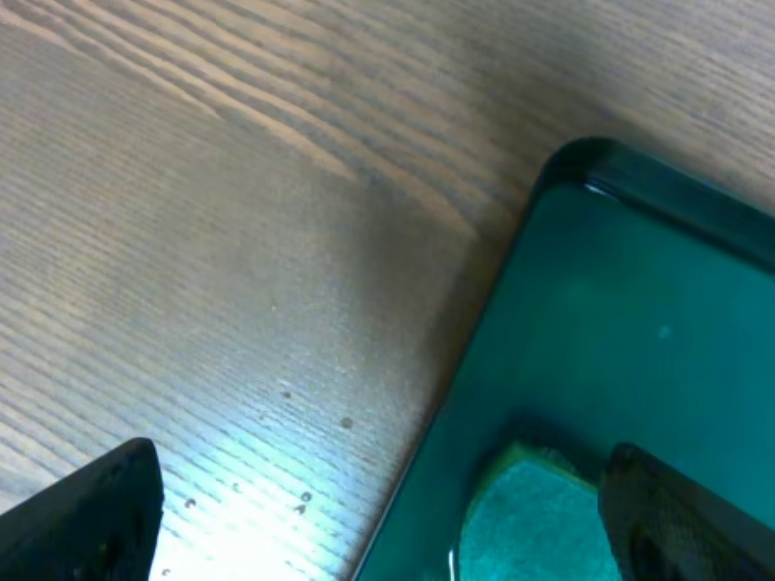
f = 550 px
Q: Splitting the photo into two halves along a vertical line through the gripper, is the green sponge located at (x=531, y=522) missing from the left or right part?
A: Left.
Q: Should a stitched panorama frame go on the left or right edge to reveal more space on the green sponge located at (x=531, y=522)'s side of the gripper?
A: Right.
